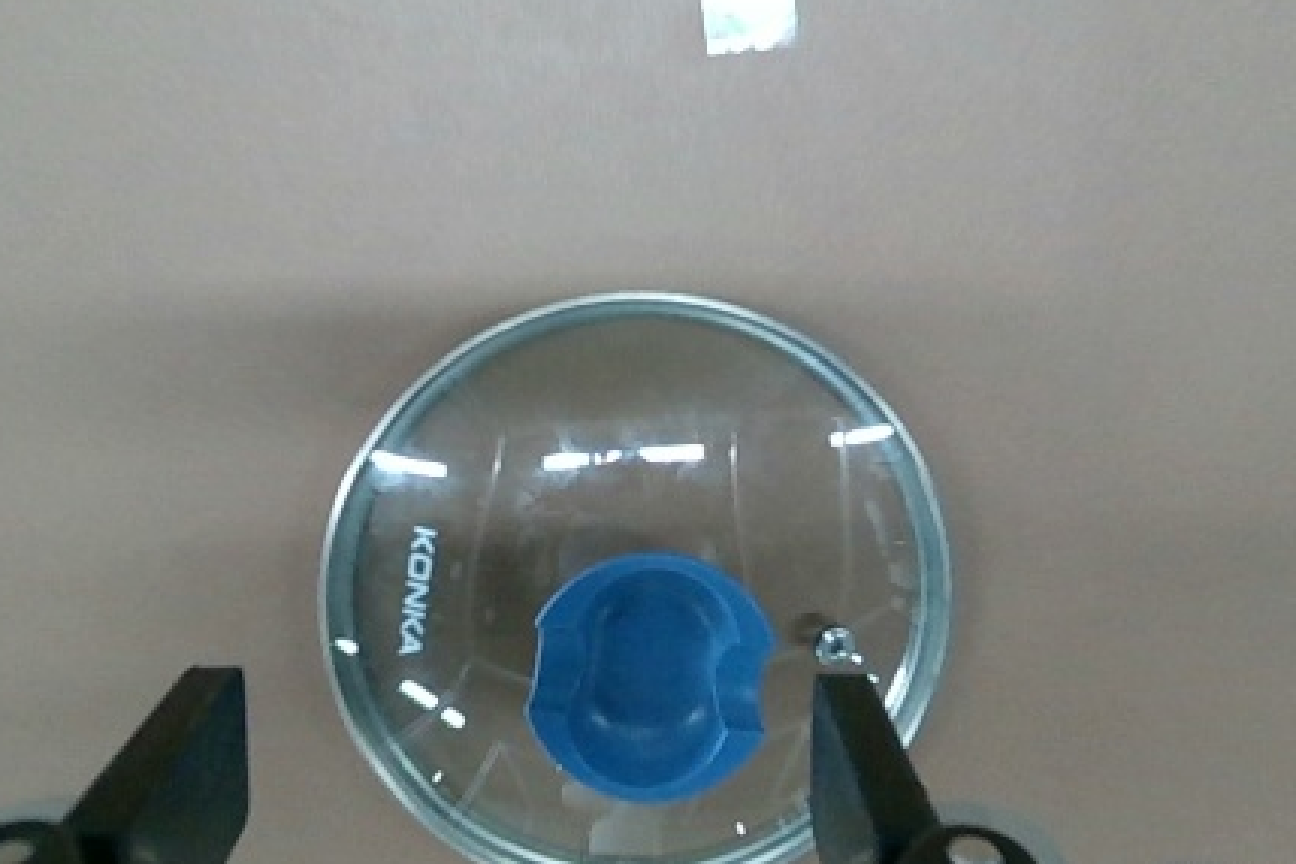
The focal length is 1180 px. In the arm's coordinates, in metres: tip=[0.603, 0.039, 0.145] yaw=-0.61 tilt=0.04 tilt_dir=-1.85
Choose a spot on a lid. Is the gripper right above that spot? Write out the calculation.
Lid: pixel (506, 499)
Where the gripper would land: (559, 428)
Error right in the image ≈ -0.015 m
Error up in the image ≈ -0.019 m
Image right, in the arm's axes = (cos(yaw), sin(yaw)) = (cos(-0.61), sin(-0.61)) = (0.820, -0.573)
Image up, in the arm's axes = (-sin(yaw), cos(yaw)) = (0.573, 0.820)
Move = error right * image right + error up * image up = -0.015 * (0.820, -0.573) + (-0.019) * (0.573, 0.820) = (-0.023, -0.007) m
Target = tip + move = (0.603, 0.039) + (-0.023, -0.007) = (0.580, 0.032) m
Length of the move = sqrt((-0.023)^2 + (-0.007)^2) = 0.024 m
Lined up (within 0.02 m)? 0.024 >= 0.02, so no
